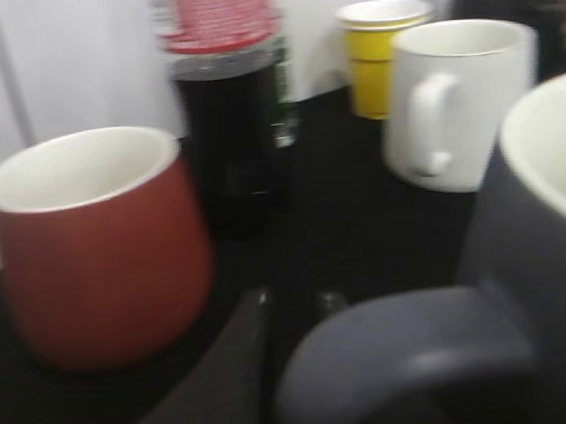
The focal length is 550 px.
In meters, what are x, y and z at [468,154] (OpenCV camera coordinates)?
(0.105, -0.033, 0.313)

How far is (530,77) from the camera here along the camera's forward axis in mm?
318

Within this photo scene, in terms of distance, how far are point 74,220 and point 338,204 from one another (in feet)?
0.549

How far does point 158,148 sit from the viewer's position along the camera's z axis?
0.796 feet

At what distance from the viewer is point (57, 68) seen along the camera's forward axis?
384 mm

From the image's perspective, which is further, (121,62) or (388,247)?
(121,62)

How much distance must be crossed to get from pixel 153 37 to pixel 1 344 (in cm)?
24.8

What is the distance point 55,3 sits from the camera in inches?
14.47

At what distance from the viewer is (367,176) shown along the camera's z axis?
0.352 m

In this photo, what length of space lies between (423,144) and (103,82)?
0.242 m

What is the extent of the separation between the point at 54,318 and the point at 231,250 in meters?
0.103

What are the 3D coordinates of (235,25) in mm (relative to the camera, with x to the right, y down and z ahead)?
(-22, -88, 256)

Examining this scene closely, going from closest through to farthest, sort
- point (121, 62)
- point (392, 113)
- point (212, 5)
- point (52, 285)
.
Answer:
point (52, 285)
point (212, 5)
point (392, 113)
point (121, 62)

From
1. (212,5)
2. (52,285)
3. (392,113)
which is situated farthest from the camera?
(392,113)

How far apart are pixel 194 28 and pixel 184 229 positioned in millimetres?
96

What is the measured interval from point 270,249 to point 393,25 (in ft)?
0.662

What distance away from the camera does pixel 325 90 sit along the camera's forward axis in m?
0.501

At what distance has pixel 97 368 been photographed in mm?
227

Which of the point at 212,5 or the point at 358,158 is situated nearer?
the point at 212,5

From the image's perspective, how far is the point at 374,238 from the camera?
0.293 m

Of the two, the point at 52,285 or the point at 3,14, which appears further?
the point at 3,14

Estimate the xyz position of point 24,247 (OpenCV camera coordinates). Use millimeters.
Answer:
(-95, 13, 206)

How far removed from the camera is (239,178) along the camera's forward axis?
295 mm
